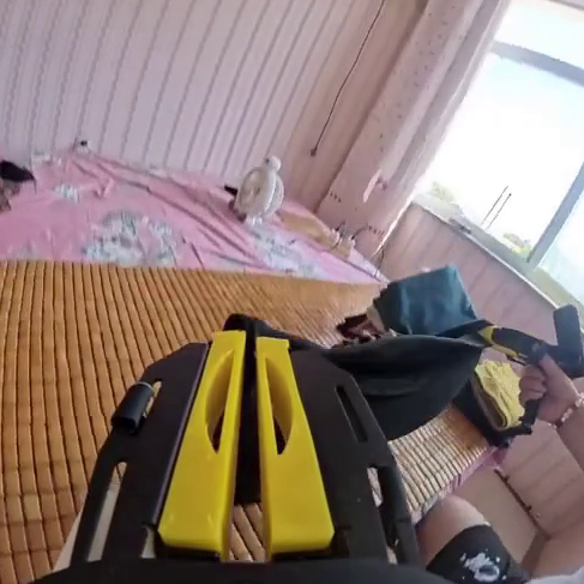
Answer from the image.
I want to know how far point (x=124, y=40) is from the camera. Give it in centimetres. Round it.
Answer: The distance between the lens and point (x=124, y=40) is 127 centimetres.
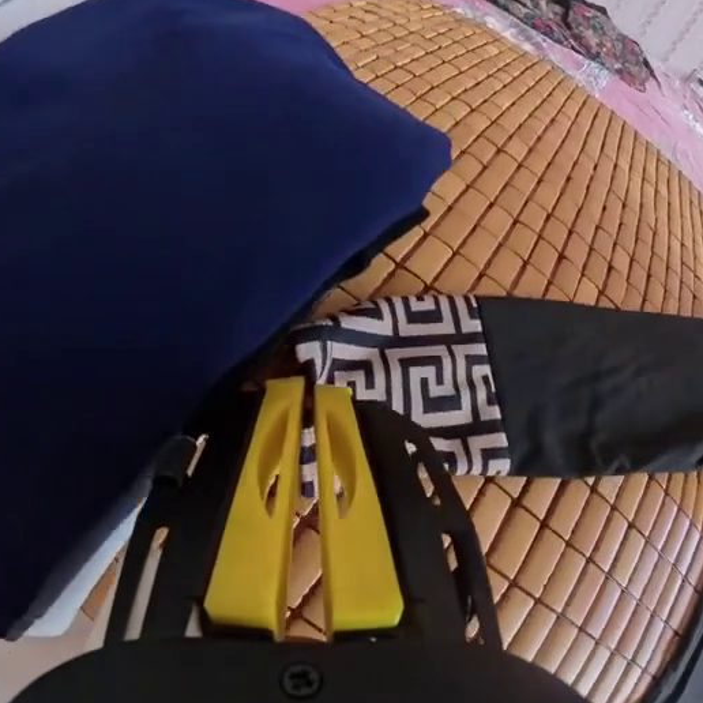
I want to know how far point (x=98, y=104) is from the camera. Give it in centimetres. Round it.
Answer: The distance between the lens and point (x=98, y=104) is 10 centimetres.
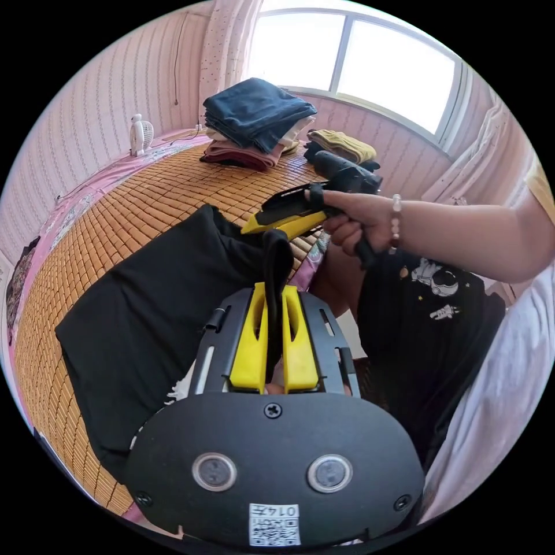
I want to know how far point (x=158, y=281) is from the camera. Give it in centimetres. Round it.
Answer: The distance between the lens and point (x=158, y=281) is 20 centimetres.
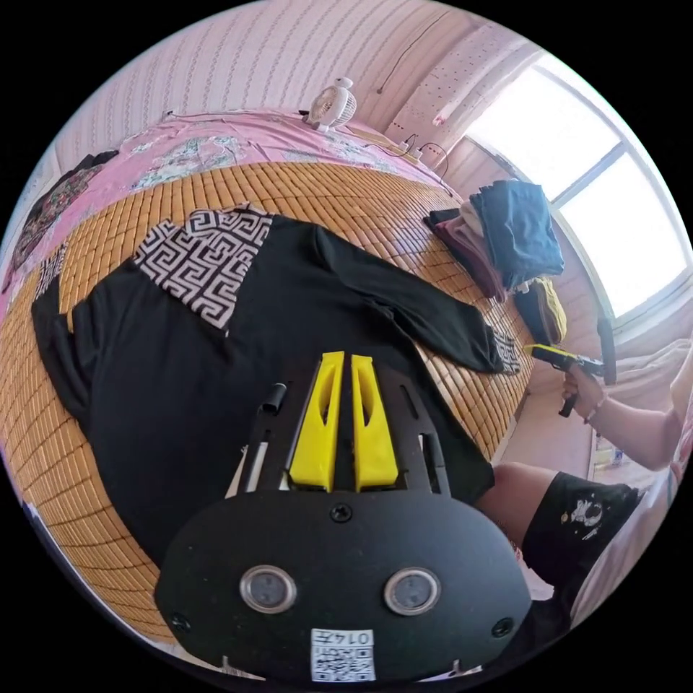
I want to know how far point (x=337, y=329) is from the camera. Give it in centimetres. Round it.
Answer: The distance between the lens and point (x=337, y=329) is 26 centimetres.
